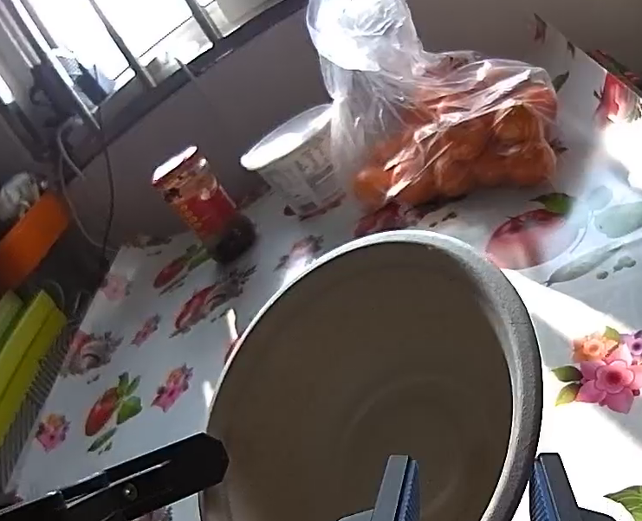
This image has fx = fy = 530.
(1) Does the camera see the surface at (x=184, y=511) at a greater distance than the surface at (x=455, y=28)?
Solution: no
(2) please estimate depth for the surface at (x=203, y=88)
In metres, please.
Solution: 0.780 metres
(3) Tell me the distance from the viewpoint to the surface at (x=492, y=234). In metres, please.
Solution: 0.382 metres
(4) How far does the surface at (x=492, y=234) sit from the surface at (x=455, y=28)? In metres, please.
Solution: 0.392 metres
(5) Report the depth value at the surface at (x=541, y=4). In metres, please.
Solution: 0.598 metres
(6) how far away is the surface at (x=163, y=254) from the camera in this shot
In metres, please.
Solution: 0.855 metres
(7) How far is the surface at (x=203, y=88) to the surface at (x=525, y=284)? In metres, please.
Solution: 0.625 metres
(8) Work out how far the surface at (x=163, y=254) is from the surface at (x=541, y=4). In metres, please.
Solution: 0.671 metres
